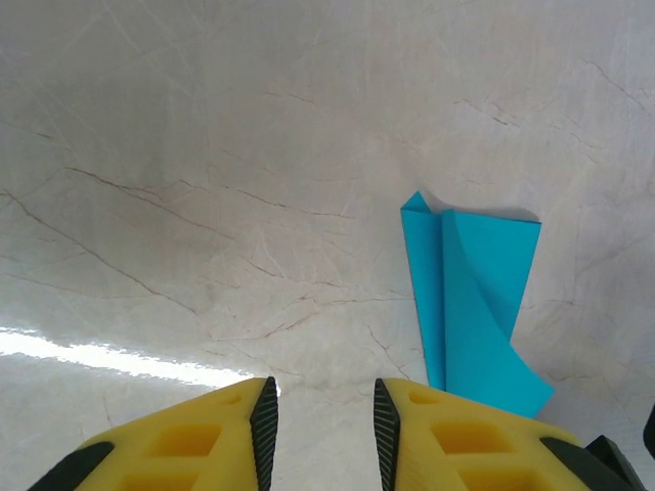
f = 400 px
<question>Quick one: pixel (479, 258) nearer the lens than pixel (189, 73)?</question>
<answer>no</answer>
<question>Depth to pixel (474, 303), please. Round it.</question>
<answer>Approximately 19 cm.</answer>
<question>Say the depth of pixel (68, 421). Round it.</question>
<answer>It's 12 cm away.</answer>
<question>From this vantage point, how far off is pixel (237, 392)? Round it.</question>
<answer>I'd say 8 cm.</answer>
